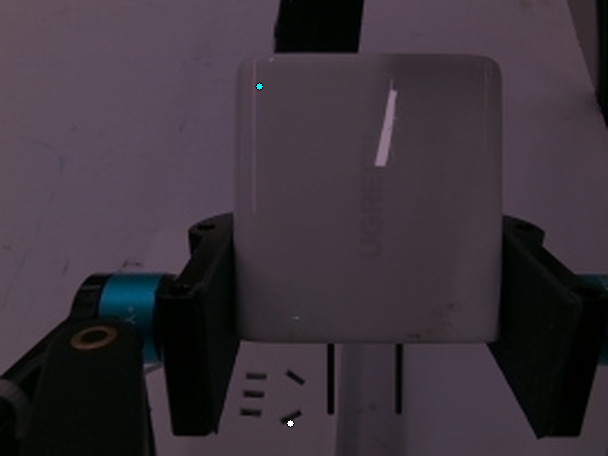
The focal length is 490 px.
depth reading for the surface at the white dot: 16.4cm
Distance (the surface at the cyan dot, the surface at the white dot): 12.0cm
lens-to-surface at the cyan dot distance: 8.5cm
